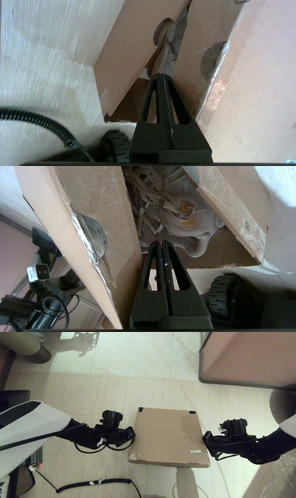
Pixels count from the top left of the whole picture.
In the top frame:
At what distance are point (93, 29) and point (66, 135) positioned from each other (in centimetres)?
23.4

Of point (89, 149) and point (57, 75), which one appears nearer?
point (57, 75)

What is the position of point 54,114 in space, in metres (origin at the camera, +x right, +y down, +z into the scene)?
(-0.224, 0.071, 0.358)

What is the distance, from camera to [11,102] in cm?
28.6

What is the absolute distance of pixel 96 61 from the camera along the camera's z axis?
0.981 feet

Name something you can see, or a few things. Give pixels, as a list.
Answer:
- box wall (124,53)

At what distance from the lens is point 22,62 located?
24.4cm

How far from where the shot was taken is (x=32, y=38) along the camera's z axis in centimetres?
22.6

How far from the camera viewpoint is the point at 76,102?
0.362 m

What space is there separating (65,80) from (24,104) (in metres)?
0.096

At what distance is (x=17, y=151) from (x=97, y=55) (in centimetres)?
35.2

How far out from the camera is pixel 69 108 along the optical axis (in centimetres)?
36.6

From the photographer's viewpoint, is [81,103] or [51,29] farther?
[81,103]

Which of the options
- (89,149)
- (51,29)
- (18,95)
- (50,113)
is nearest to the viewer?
(51,29)

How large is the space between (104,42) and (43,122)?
210 millimetres

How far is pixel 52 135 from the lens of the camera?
0.408 m

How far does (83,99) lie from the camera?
36.6 cm

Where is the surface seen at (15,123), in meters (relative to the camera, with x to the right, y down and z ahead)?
(-0.290, 0.087, 0.327)
